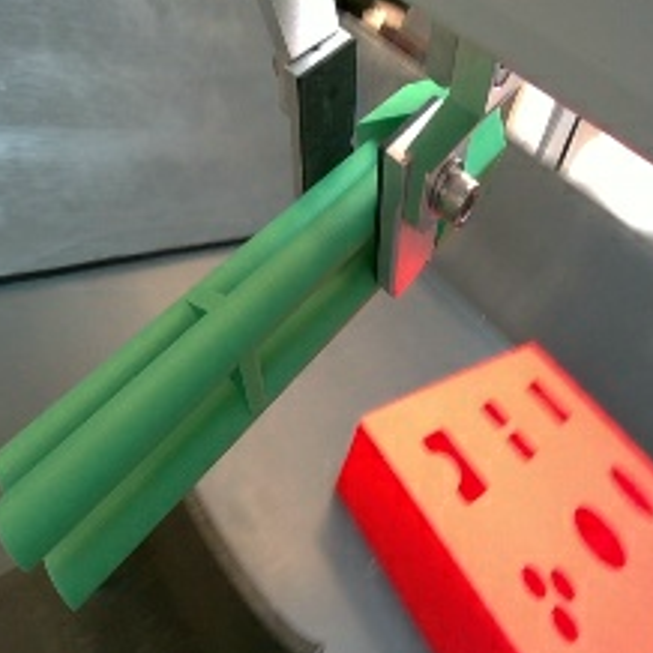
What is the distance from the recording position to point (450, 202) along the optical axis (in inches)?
4.39

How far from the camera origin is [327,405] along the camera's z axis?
1.196 ft

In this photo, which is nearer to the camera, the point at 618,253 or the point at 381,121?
the point at 381,121

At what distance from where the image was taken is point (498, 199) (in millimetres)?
526

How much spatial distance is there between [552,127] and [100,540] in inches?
23.43

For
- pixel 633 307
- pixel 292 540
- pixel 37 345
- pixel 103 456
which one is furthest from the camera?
pixel 633 307

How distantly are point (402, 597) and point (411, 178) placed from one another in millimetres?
223

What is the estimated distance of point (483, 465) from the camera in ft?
0.98

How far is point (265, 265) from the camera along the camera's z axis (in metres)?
0.11

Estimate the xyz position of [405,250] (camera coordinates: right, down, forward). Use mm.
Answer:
(21, -15, 125)

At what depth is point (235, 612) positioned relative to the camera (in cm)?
19.2

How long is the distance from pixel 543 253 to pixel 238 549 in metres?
0.40

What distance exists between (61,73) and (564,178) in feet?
1.56

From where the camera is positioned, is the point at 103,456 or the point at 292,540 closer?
the point at 103,456

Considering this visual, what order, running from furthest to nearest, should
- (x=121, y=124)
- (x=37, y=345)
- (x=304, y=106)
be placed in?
1. (x=121, y=124)
2. (x=37, y=345)
3. (x=304, y=106)

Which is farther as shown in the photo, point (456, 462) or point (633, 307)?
point (633, 307)

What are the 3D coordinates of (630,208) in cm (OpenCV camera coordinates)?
(34.9, -10.2, 52.0)

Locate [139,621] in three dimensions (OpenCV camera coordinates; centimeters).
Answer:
(-8.6, 10.2, 21.7)

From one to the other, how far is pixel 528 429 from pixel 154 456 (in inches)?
11.99

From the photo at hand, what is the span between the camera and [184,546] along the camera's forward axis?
21.3 centimetres

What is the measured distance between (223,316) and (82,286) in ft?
0.97

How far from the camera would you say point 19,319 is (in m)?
0.31

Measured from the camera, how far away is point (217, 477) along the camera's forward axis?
28.9cm
